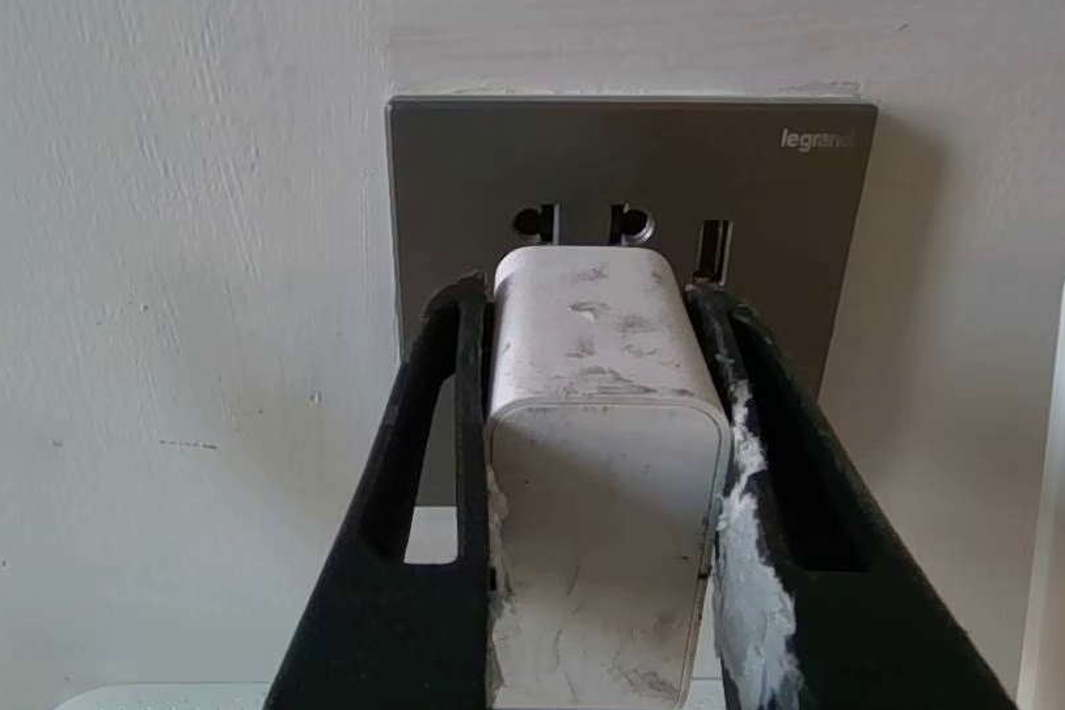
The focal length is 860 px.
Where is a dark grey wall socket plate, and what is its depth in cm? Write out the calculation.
Location: (709, 180)
Opposite edges: (391, 197), (849, 247)
Apparent size = √((849 − 391)² + (247 − 197)²) = 461 px
Actual size ≈ 8.5 cm
Depth = focal length × actual size / apparent size = 860 × 8.5 / 461 = 15.9 cm
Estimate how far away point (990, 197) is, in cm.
16.1
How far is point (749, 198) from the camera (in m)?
0.154
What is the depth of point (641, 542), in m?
0.098
